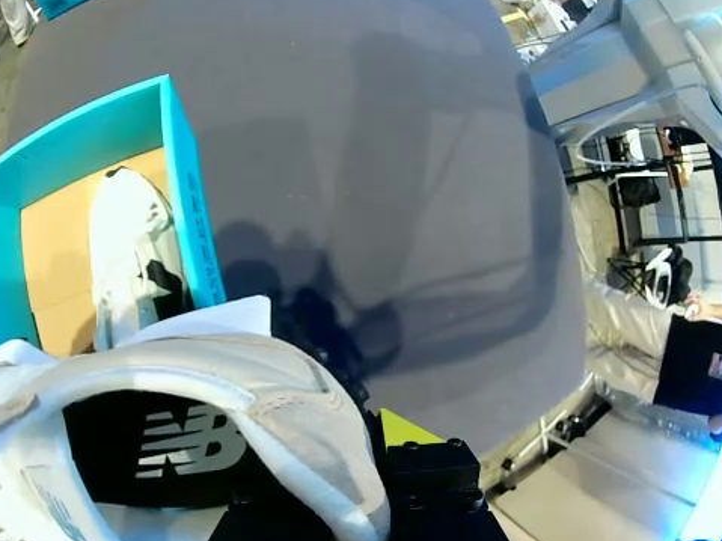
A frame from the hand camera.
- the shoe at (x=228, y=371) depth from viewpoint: 0.075 metres
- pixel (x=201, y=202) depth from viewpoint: 0.319 metres
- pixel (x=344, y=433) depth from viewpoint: 0.073 metres
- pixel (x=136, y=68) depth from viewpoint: 0.297 metres
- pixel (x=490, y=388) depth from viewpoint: 0.473 metres
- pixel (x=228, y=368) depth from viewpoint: 0.076 metres
